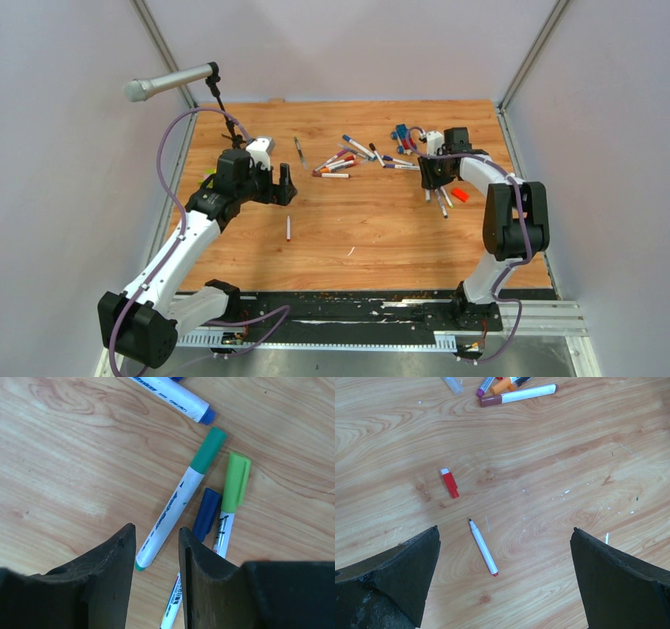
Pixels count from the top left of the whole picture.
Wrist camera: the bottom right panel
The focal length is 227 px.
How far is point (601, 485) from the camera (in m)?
0.365
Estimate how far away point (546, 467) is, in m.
0.341
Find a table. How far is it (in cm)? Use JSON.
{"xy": [505, 529], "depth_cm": 32.3}
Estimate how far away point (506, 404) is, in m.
0.328
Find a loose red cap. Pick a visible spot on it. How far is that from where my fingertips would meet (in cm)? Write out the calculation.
Where the fingertips would meet: pixel (505, 531), depth ≈ 14.9 cm
Loose red cap: pixel (449, 482), depth ≈ 29.3 cm
Ahead = object depth - fingertip depth = 29.3 - 14.9 = 14.4 cm
Right of the fingertips ≈ -7.3 cm
Down from the fingertips ≈ -4.6 cm
Distance = sqrt(ahead^2 + right^2 + down^2) = sqrt(14.4^2 + (-7.3)^2 + (-4.6)^2) = 16.8 cm
